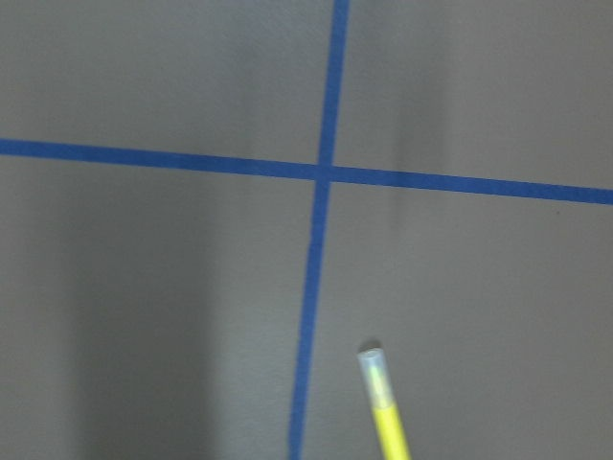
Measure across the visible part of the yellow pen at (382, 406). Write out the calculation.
Real size ≈ 1.6 cm
Opposite edges: (371, 409), (395, 403)
Size in pixels = √((395 - 371)² + (409 - 403)²) = 25 px
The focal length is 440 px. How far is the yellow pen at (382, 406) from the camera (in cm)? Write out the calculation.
Depth = focal length · real size / size in pixels = 440 · 1.6 / 25 = 28.2 cm
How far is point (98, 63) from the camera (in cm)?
27.4
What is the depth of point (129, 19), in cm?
27.3
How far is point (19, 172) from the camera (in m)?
0.276
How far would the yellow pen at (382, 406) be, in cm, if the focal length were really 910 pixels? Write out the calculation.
Depth = focal length · real size / size in pixels = 910 · 1.6 / 25 = 58.2 cm
